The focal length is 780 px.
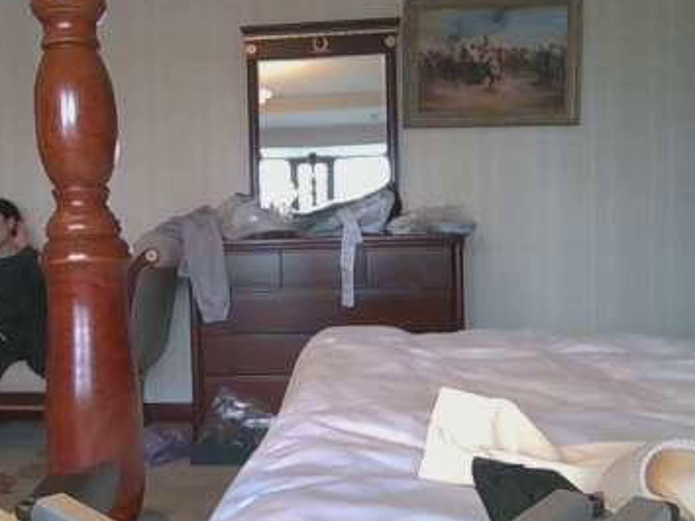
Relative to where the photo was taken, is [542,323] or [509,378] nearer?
[509,378]

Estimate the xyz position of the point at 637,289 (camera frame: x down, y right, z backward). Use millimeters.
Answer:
(142, 1335, -3766)

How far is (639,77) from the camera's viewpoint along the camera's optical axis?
3762mm

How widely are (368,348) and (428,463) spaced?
2.593 ft

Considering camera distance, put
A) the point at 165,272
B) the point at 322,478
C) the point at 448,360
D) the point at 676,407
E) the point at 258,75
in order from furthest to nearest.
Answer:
the point at 258,75
the point at 165,272
the point at 448,360
the point at 676,407
the point at 322,478

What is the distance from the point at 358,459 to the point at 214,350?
8.626 feet

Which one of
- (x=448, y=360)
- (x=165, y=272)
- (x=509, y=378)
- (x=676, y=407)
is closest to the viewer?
(x=676, y=407)

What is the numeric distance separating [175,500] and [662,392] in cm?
184.9

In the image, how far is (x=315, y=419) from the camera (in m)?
0.86

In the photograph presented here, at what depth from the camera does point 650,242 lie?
3765mm

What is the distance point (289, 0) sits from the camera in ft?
12.33

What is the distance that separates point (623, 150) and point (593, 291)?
667 mm

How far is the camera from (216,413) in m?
3.19

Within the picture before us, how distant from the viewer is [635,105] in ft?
12.35

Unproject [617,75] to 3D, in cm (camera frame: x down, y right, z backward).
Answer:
(-84.7, 123.1, -376.3)

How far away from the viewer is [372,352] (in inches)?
56.82

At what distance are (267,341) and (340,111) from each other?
1178 mm

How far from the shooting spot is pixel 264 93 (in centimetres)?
371.4

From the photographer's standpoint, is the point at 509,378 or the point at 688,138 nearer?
the point at 509,378

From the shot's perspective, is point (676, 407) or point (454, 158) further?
point (454, 158)

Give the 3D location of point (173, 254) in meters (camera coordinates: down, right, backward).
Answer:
(-0.024, -0.717, -3.132)

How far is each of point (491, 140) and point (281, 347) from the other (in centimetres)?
141.4

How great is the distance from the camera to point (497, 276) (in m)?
3.77
